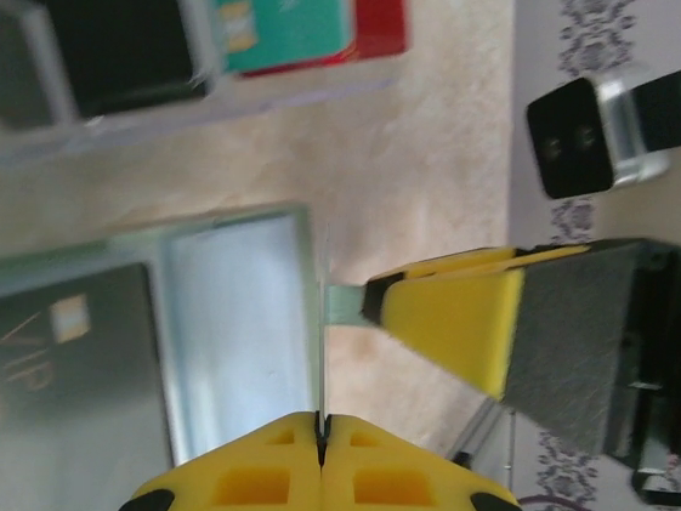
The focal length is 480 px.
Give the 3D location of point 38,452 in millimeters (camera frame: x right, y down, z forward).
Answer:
(-79, 51, 119)

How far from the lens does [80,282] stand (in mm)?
127

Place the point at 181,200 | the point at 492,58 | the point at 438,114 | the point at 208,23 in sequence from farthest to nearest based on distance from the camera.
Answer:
the point at 492,58 → the point at 438,114 → the point at 181,200 → the point at 208,23

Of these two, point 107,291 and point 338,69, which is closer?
point 107,291

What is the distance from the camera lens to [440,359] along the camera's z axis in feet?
0.45

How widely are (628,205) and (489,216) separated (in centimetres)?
30.9

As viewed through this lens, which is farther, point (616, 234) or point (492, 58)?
point (492, 58)

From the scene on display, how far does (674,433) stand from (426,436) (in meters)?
0.26

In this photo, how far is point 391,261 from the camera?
0.30 metres

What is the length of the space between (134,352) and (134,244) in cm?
3.3

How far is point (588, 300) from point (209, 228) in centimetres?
12.4

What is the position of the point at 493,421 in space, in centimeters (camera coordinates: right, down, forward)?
(17.1, 18.6, 53.6)

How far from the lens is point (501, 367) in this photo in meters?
0.13

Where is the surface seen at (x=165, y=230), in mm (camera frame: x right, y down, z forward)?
(-58, -8, 157)

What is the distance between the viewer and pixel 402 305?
0.14 meters

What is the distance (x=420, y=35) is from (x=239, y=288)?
0.23 m

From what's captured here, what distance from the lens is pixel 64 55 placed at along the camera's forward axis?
0.313 feet

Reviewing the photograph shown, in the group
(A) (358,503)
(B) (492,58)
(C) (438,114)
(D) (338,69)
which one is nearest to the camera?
(A) (358,503)

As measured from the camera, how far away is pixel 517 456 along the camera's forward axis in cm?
65.5

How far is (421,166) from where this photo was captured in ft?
1.10

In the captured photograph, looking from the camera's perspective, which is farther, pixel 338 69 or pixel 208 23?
pixel 338 69

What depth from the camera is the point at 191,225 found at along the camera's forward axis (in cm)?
16.6

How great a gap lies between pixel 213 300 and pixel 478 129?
1.132 ft
